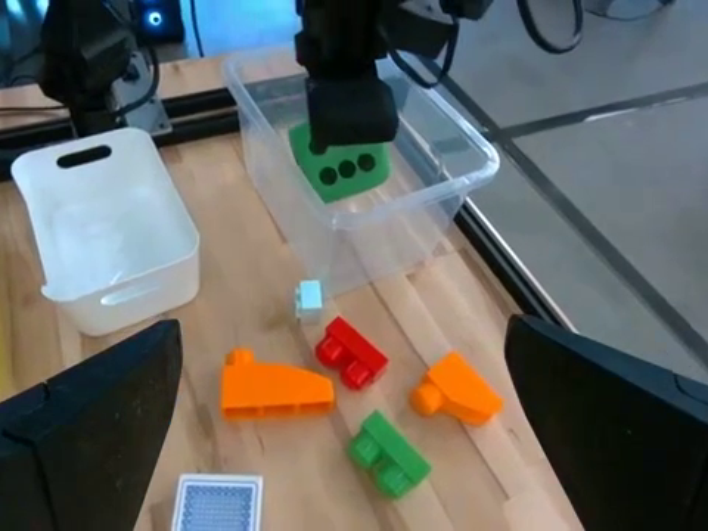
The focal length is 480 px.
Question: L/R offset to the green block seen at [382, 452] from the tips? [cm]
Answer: Right: 4.8 cm.

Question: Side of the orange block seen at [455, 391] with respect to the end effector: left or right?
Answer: Right.

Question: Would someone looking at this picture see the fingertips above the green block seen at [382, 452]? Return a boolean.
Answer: True.

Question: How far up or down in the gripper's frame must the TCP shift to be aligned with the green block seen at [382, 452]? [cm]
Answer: Down: 22.6 cm.

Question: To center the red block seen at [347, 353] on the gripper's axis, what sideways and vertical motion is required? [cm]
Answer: Right: 2.3 cm; down: 17.7 cm.

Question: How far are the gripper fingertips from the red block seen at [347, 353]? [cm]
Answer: ~33.9 cm.

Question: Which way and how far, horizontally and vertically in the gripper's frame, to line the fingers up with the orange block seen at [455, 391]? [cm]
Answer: Right: 11.6 cm; down: 19.8 cm.

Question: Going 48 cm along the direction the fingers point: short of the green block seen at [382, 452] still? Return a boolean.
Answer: False

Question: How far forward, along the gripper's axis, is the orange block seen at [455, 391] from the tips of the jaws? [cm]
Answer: ~25.8 cm.

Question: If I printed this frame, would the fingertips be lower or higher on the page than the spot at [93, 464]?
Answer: Higher.

